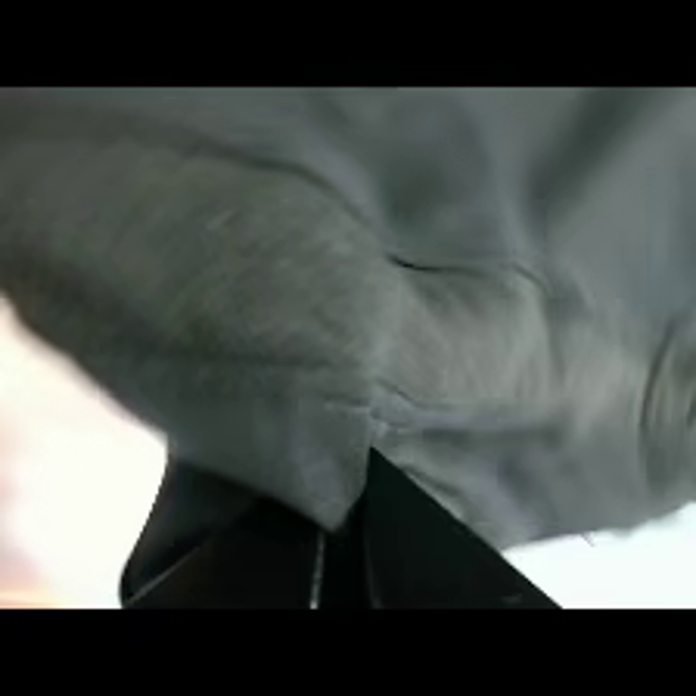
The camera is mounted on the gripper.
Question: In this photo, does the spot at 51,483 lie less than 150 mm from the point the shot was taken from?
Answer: no

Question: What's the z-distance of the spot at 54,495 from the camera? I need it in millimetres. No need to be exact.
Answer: 255 mm

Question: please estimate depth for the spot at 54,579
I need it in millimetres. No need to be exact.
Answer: 269 mm

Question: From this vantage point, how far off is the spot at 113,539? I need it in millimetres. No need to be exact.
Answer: 273 mm

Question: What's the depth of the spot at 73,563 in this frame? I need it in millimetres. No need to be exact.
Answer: 270 mm

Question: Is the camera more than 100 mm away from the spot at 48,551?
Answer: yes

